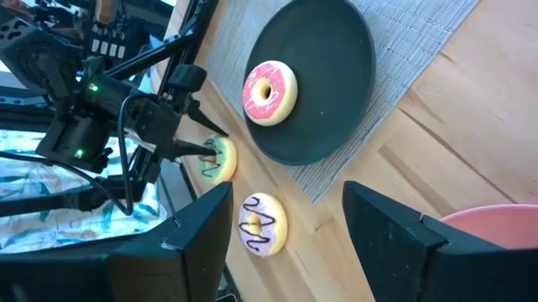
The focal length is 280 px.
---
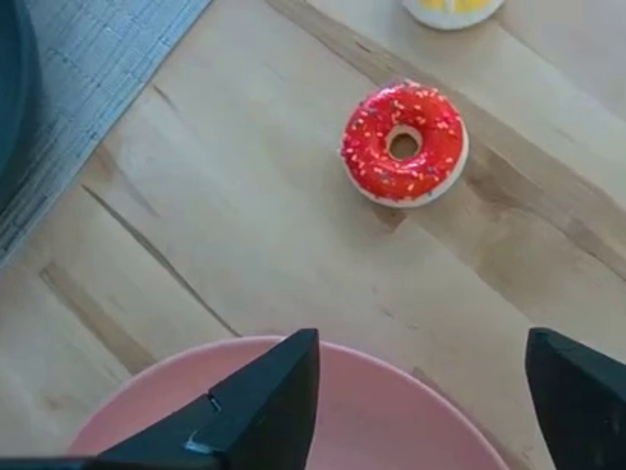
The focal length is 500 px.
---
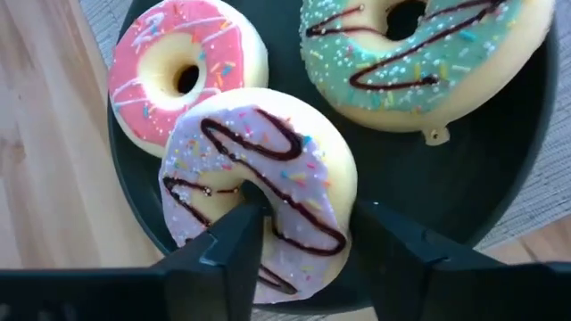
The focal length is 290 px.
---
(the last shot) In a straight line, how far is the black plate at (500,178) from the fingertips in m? 0.070m
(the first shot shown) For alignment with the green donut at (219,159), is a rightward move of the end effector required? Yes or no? no
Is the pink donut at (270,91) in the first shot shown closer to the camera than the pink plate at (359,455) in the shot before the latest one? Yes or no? no
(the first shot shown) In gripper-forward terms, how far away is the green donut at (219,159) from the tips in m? 0.307m
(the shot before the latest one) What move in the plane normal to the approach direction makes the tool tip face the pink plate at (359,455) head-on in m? left 0.022m, down 0.084m
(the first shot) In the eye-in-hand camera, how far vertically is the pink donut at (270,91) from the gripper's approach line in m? up 0.003m
